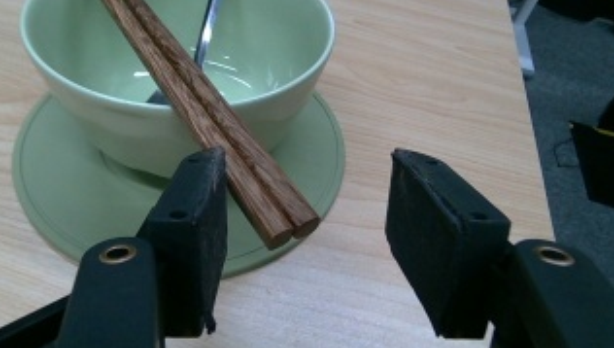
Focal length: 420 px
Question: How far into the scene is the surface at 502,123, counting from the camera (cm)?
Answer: 26.3

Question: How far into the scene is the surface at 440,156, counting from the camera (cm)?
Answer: 23.5

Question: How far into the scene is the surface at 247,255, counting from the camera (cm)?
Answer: 17.3

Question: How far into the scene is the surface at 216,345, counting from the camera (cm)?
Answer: 15.1

